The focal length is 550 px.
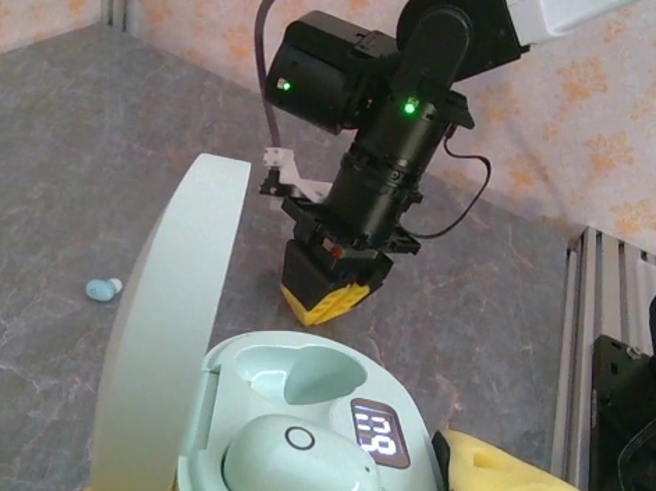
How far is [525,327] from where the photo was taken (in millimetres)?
540

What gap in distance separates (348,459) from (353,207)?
1.086 ft

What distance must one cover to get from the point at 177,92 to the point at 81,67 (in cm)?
12.0

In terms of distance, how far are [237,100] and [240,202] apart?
26.68 inches

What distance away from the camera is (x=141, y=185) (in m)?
0.53

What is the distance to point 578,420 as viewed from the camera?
0.46 metres

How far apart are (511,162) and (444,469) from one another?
27.27 inches

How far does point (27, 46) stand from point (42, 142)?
0.21 meters

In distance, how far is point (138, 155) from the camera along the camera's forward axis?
0.57 meters

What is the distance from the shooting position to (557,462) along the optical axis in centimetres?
42.8

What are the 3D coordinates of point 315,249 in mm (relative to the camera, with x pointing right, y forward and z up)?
(-10, 408, -3)

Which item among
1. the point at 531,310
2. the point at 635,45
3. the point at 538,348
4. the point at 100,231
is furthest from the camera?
the point at 635,45

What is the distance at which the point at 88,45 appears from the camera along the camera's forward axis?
2.352 feet

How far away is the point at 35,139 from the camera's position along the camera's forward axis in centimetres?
54.0

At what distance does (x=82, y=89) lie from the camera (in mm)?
632

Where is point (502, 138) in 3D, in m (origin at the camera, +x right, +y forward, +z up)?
(0.220, 0.713, 0.135)

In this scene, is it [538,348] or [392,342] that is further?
[538,348]

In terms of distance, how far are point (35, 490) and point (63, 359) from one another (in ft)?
0.31

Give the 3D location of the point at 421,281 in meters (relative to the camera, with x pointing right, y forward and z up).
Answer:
(0.091, 0.545, -0.036)

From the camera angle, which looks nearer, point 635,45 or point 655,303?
point 655,303

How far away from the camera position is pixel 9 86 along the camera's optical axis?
59.4 centimetres

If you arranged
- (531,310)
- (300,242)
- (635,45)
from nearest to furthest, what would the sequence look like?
1. (300,242)
2. (531,310)
3. (635,45)

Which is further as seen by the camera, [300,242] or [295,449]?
[300,242]
